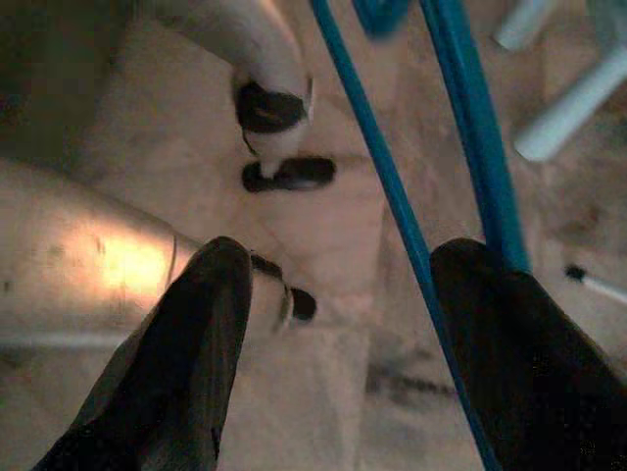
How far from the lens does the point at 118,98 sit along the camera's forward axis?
0.93 m

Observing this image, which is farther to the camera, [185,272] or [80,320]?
[80,320]

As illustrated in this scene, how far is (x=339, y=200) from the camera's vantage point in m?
0.80

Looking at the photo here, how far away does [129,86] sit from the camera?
932 millimetres

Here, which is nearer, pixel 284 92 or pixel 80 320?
pixel 80 320

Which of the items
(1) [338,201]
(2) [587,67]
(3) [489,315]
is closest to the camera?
(3) [489,315]

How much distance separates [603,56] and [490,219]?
67.6 centimetres

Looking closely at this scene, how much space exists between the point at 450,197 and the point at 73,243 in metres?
0.72

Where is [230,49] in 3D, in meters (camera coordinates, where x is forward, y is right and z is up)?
(0.353, -0.076, 0.163)

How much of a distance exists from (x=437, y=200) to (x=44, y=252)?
71.9 cm

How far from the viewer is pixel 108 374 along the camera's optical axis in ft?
0.20

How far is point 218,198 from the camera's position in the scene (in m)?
0.83

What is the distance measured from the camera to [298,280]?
2.503ft

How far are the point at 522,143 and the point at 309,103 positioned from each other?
1.762ft

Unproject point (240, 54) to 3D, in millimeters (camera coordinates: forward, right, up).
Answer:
(360, -68, 162)

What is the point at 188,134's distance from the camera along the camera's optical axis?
0.89 meters

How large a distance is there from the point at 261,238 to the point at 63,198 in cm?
60.6

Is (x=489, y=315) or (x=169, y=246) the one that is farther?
(x=169, y=246)

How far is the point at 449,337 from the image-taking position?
87 millimetres

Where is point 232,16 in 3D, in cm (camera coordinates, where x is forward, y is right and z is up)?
(31.4, -6.6, 17.2)

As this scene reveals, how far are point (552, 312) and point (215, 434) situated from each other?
62mm

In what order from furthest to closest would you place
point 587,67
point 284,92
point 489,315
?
point 587,67 > point 284,92 > point 489,315

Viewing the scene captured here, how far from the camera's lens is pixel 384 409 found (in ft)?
2.30
